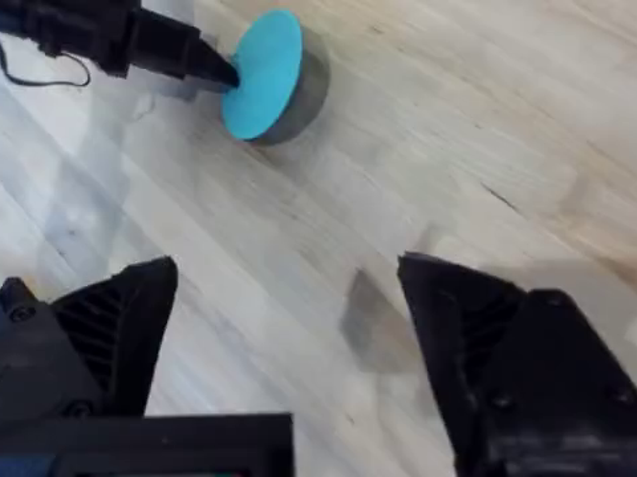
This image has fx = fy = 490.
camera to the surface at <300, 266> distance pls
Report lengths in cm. 42.5
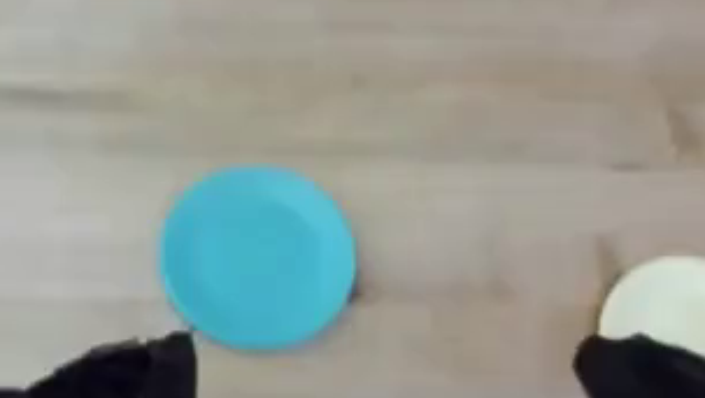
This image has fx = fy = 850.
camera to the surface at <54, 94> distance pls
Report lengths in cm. 50.9
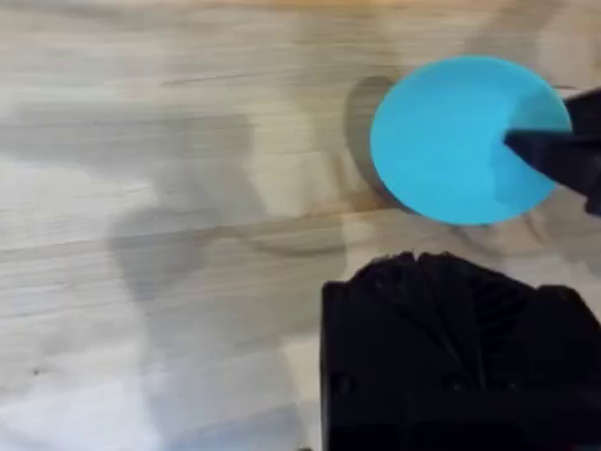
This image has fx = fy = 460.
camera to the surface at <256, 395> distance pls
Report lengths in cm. 32.5
